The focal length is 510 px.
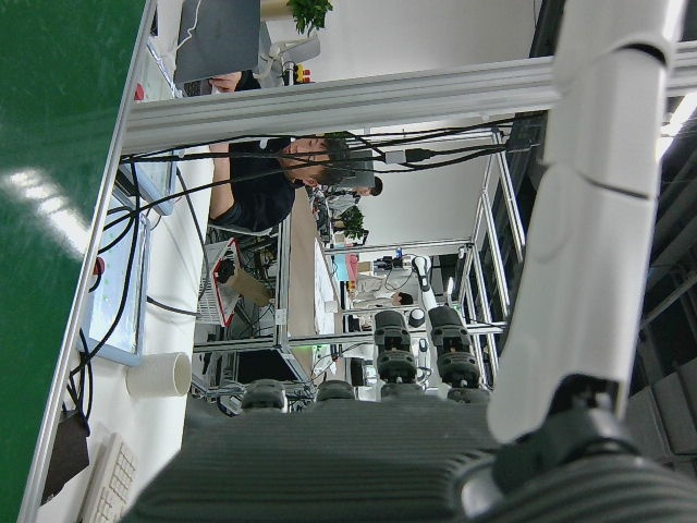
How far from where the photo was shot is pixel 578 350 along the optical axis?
7.7 cm

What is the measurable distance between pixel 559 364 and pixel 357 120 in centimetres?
56.5

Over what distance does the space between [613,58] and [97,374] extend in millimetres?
925

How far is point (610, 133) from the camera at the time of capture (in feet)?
0.270

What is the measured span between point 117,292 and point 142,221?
0.630 ft

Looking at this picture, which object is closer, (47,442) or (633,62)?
(633,62)

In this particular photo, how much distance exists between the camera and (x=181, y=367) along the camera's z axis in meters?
1.001

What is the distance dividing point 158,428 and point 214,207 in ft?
2.508

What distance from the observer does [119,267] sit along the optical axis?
2.877ft

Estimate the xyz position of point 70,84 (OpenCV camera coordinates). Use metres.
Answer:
(-0.205, -0.133, 0.370)

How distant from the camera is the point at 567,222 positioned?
8.2 centimetres

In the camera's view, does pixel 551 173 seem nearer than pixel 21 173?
Yes

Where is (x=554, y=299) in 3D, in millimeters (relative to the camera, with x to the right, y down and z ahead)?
(32, 5, 80)

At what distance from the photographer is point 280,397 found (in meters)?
0.191

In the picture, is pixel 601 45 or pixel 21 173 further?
pixel 21 173

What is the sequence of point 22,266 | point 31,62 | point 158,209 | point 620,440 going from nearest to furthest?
point 620,440 → point 22,266 → point 31,62 → point 158,209

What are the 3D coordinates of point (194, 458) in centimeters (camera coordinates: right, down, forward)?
(-2.8, 3.5, 9.2)

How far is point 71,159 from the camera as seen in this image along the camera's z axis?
36.5 cm

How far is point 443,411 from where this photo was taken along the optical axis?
0.342 feet

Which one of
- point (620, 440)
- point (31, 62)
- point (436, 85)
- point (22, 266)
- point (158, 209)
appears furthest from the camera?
point (158, 209)

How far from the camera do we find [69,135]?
364 mm

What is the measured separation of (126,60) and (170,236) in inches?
29.26

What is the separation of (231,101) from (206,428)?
0.594 meters
